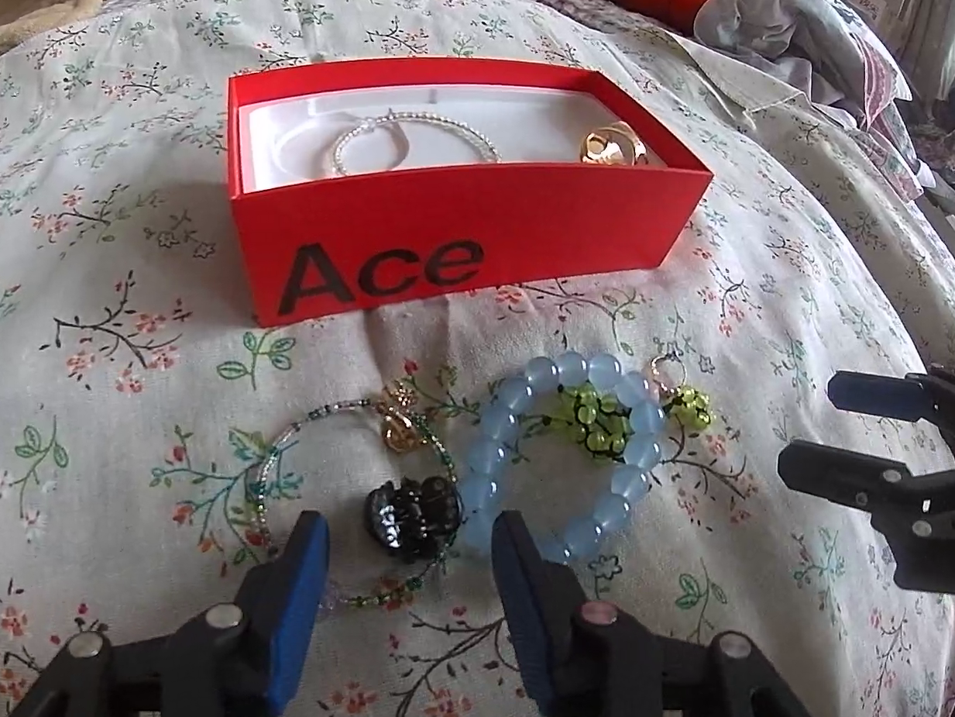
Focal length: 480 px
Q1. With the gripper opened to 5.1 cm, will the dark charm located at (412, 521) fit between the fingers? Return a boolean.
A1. true

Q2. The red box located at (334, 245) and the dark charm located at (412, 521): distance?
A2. about 8.2 cm

